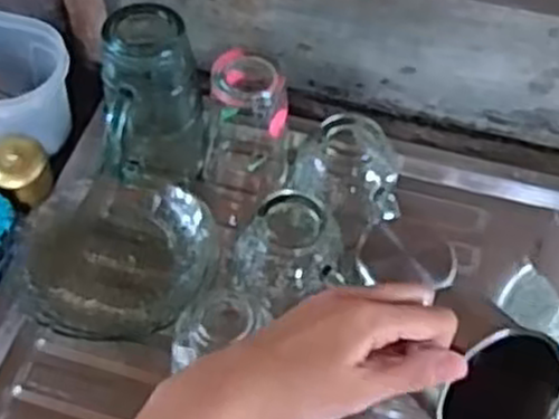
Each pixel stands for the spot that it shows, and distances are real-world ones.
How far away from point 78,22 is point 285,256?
0.27m

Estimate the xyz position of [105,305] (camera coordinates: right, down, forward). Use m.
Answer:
(-0.119, 0.066, 0.586)

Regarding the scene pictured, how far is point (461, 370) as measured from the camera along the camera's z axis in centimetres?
39.8

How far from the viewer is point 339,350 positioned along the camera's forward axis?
38.4 centimetres

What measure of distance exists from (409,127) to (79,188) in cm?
27.5

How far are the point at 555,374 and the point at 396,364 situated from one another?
100 mm

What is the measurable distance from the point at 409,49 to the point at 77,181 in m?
0.27

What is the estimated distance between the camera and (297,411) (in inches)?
14.89

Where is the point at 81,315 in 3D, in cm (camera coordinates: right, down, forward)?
(-13.4, 7.2, 57.6)

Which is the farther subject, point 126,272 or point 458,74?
point 458,74

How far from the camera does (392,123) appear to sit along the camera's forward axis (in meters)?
0.73

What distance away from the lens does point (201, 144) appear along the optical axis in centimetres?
66.1

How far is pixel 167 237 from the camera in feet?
2.08

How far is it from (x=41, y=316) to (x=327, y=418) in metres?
0.26

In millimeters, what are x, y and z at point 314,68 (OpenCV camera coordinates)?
(29, -116, 715)

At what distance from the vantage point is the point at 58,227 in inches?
24.56

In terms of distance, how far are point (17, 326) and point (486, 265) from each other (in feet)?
1.11

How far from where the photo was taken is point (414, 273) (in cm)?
56.2

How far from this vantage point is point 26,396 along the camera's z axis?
558 mm

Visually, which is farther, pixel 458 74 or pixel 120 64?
pixel 458 74
